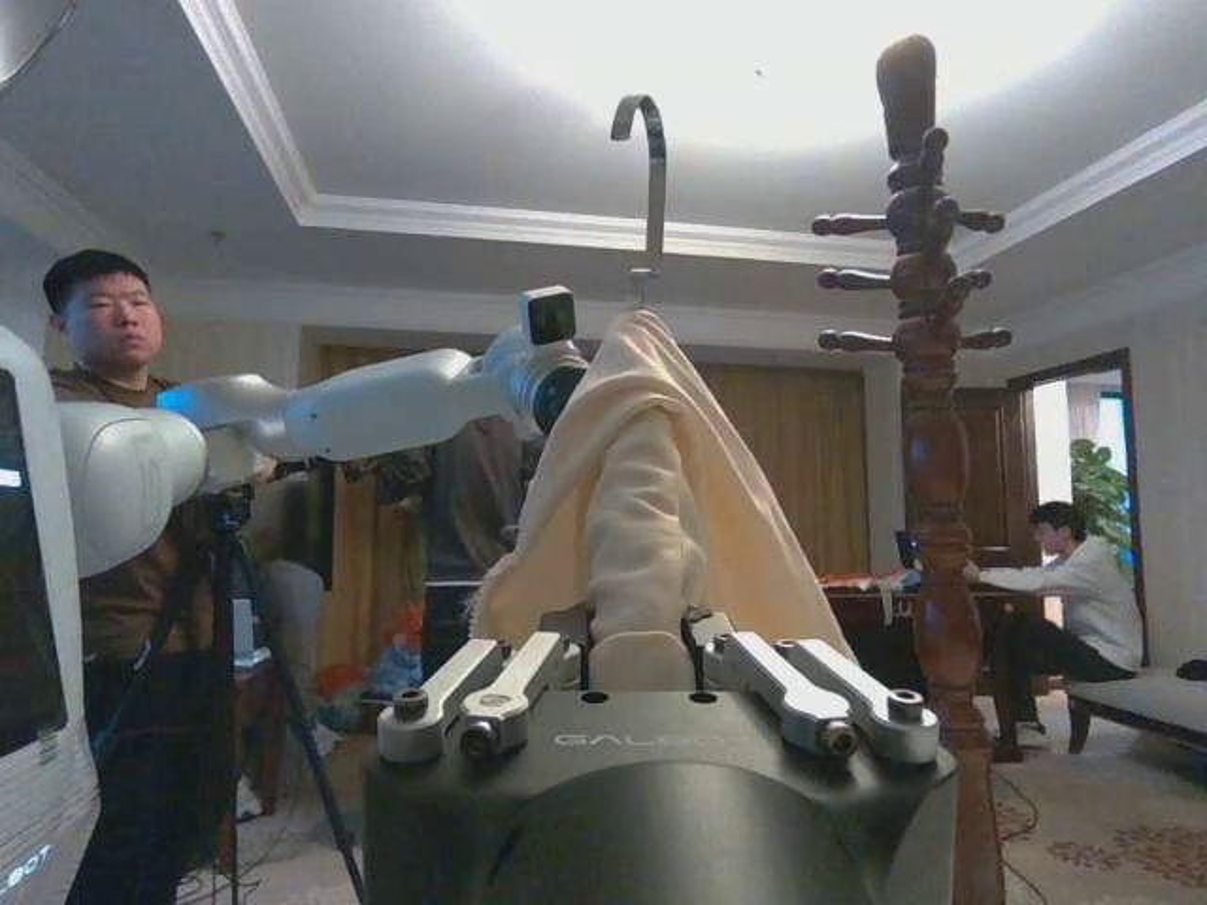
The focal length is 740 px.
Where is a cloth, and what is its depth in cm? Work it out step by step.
Location: (1087, 579)
Edge pixels: (1064, 612), (1108, 544)
Apparent size = sqrt((1108 - 1064)**2 + (612 - 544)**2) = 81 px
Physical size ~ 37.7 cm
Distance = focal length * physical size / apparent size = 740 * 37.7 / 81 = 344.4 cm
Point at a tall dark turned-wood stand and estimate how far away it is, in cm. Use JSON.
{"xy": [919, 217], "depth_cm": 98.2}
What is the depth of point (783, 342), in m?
4.888
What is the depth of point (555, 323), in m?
0.608
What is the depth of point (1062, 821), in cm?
273.5
